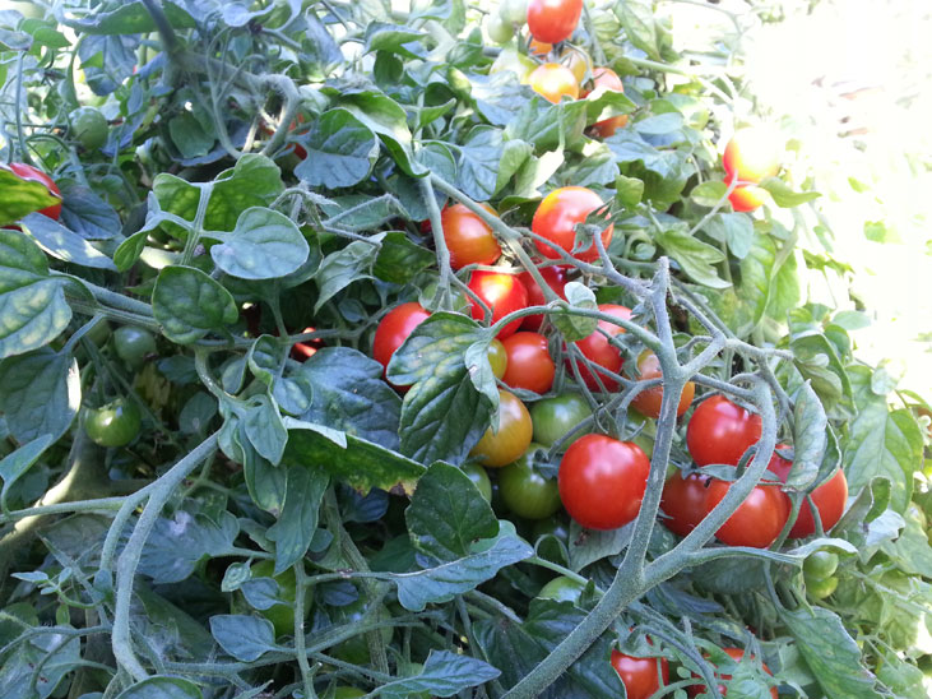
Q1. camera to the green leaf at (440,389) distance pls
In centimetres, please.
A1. Roughly 29.0 centimetres

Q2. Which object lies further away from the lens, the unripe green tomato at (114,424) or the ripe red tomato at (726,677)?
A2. The unripe green tomato

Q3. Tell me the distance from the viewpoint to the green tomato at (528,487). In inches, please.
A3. Roughly 13.1 inches

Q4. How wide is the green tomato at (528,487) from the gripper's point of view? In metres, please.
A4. Roughly 0.024 metres

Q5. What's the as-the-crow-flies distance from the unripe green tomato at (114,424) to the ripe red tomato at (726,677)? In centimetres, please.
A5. Roughly 23.9 centimetres

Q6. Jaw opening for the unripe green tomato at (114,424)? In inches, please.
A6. Roughly 0.9 inches

